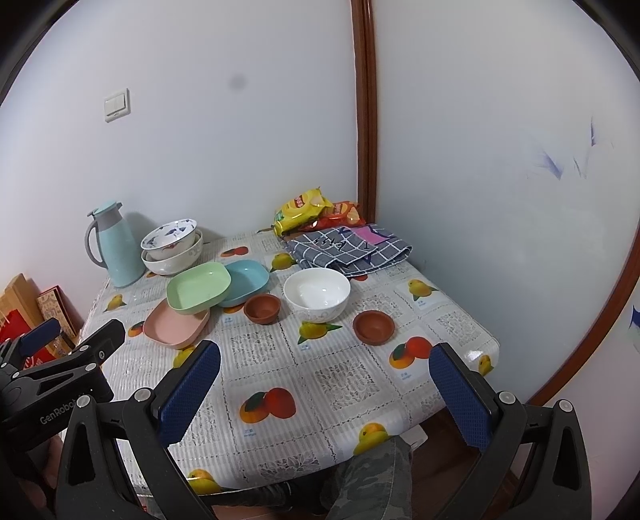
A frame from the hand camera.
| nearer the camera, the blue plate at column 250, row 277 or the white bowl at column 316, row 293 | the white bowl |
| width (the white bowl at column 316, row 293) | 11.7 centimeters |
